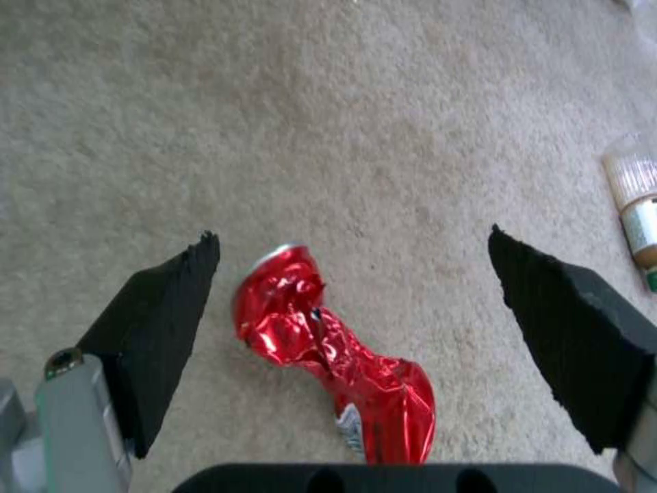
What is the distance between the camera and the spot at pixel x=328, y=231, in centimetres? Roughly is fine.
approximately 26cm

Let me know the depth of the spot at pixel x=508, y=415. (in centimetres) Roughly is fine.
approximately 28cm

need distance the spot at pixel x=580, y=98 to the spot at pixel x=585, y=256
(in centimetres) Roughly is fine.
approximately 24cm

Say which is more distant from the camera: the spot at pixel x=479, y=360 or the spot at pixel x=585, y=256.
the spot at pixel x=585, y=256

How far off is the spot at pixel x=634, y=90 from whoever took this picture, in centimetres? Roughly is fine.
approximately 63cm

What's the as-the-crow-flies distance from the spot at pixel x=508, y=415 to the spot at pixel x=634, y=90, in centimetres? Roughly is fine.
approximately 65cm

